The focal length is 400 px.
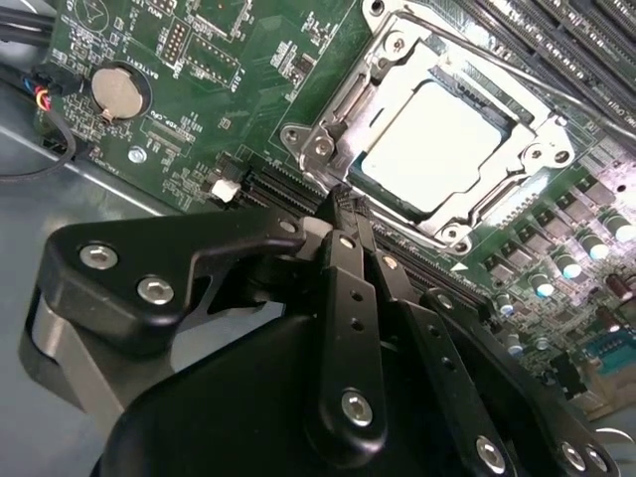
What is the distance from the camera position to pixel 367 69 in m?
0.14

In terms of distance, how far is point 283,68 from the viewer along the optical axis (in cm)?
14.7

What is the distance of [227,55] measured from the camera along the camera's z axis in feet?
0.48

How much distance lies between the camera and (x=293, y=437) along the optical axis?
0.199 ft

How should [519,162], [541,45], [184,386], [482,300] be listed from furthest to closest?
[482,300], [519,162], [541,45], [184,386]

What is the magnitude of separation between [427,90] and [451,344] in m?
0.09

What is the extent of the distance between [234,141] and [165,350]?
0.368 ft

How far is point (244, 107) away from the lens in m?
0.16

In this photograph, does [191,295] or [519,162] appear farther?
[519,162]

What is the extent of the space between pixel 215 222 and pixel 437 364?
60 mm

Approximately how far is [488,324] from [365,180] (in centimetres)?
9.9

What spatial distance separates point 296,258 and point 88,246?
54 mm

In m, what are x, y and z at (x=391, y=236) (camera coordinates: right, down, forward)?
(0.035, 0.000, 0.185)

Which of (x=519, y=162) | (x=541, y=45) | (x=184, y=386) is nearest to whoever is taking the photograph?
(x=184, y=386)

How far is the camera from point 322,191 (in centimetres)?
17.3

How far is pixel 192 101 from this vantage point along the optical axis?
158 millimetres

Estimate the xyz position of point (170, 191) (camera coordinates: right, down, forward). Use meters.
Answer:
(-0.067, -0.021, 0.182)

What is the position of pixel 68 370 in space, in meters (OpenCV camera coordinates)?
(-0.045, 0.024, 0.070)

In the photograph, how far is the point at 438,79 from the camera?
14.0 cm

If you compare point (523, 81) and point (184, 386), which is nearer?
point (184, 386)

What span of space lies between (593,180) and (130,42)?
7.48 inches

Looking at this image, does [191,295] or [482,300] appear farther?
[482,300]

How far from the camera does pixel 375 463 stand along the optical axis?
0.06 metres
